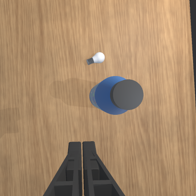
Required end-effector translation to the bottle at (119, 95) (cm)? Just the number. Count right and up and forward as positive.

(3.7, 2.8, 5.0)

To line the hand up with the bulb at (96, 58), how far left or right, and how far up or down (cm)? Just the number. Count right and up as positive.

(3.2, 5.7)

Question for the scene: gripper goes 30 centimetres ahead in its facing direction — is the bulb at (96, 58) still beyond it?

No

